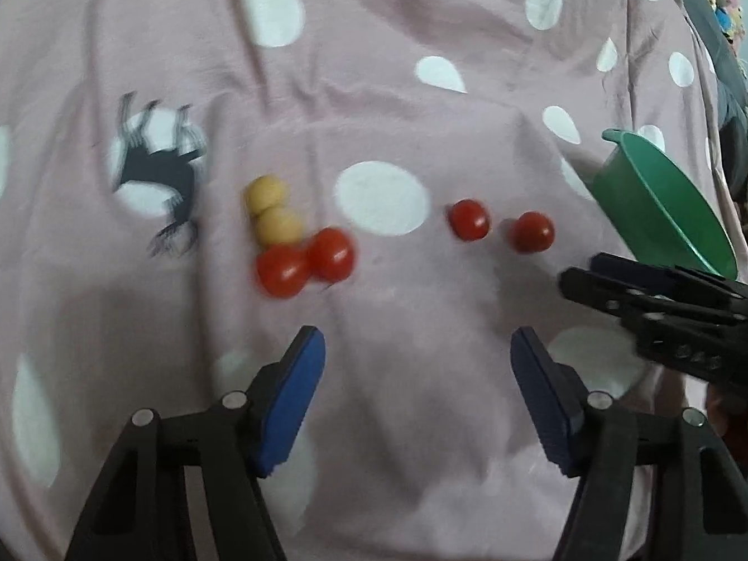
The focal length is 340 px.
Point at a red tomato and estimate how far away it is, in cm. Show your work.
Pixel: (283, 271)
Endpoints: (278, 245), (288, 298)
Size in pixels = √((288 - 278)² + (298 - 245)²) = 54 px
Physical size ≈ 2.7 cm
Distance from the camera = focal length × physical size / size in pixels = 340 × 2.7 / 54 = 17.0 cm
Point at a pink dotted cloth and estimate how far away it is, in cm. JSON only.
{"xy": [404, 49], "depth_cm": 31.3}
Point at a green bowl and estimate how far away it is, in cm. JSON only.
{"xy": [665, 221], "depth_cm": 22.3}
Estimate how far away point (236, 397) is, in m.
0.07
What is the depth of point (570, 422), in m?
0.07
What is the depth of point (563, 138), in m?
0.43
